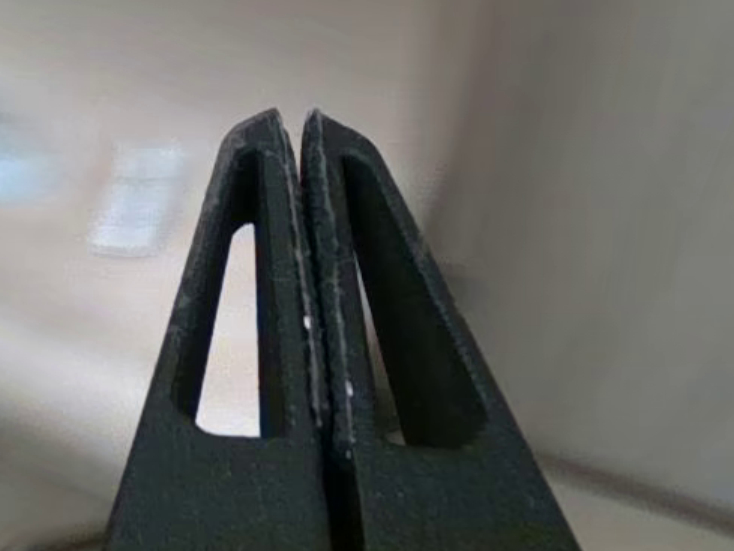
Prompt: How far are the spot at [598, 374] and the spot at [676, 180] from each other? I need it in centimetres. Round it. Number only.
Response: 29

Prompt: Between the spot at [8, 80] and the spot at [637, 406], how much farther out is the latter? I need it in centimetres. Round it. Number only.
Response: 53

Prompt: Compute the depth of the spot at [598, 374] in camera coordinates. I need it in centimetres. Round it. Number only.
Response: 102

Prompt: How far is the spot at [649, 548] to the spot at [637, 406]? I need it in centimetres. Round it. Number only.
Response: 20

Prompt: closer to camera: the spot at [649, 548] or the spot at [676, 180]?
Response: spot at [676, 180]

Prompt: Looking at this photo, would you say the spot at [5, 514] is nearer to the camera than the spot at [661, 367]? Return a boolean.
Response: False

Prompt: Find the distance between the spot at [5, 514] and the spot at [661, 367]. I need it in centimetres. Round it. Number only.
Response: 75

